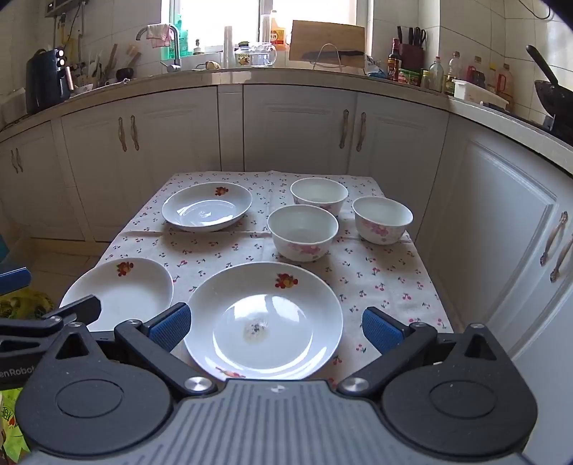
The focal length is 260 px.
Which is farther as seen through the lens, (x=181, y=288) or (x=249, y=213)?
(x=249, y=213)

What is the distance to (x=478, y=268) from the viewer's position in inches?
25.86

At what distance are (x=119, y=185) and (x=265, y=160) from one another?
644 millimetres

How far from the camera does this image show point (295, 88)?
76.8cm

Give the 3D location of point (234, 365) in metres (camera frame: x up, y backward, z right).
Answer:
(-0.130, -0.266, -0.046)

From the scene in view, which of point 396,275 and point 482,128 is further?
point 482,128

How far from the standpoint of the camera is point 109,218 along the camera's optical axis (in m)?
1.090

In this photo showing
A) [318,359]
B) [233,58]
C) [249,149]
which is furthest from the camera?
[233,58]

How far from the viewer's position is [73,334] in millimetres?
68

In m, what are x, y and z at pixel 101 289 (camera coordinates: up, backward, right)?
(-0.068, -0.341, -0.268)

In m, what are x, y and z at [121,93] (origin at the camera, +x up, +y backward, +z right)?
(0.546, -0.723, -0.561)

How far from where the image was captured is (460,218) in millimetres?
760

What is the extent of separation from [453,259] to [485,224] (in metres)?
0.207

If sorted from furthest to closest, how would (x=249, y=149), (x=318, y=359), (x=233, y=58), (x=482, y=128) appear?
(x=233, y=58) → (x=249, y=149) → (x=482, y=128) → (x=318, y=359)

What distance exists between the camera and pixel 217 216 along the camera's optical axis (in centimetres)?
51.7

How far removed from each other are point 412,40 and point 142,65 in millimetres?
1408

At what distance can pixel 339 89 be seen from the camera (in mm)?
759

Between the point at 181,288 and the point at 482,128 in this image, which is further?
the point at 482,128

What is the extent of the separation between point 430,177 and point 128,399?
1.131 metres

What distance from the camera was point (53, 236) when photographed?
3.825ft

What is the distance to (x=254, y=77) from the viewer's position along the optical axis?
711 millimetres

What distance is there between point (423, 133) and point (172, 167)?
0.961 meters

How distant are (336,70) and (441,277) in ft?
3.288
